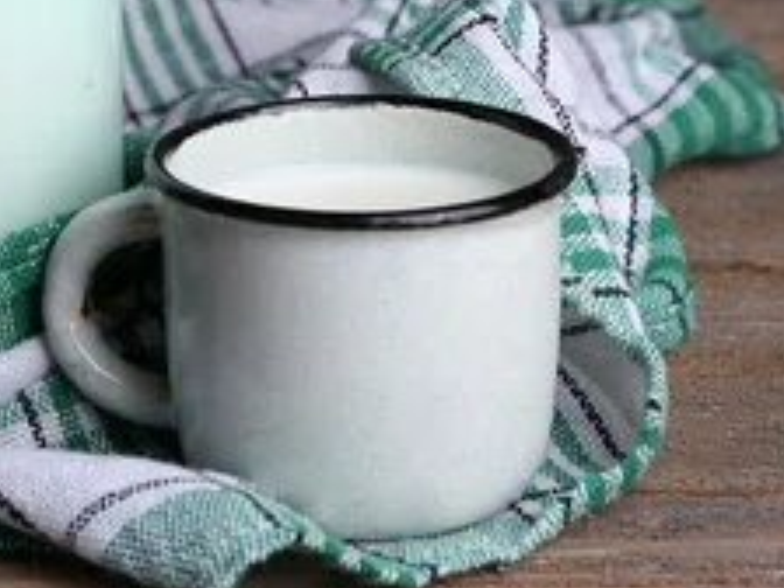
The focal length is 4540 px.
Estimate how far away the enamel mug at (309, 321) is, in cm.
87.3
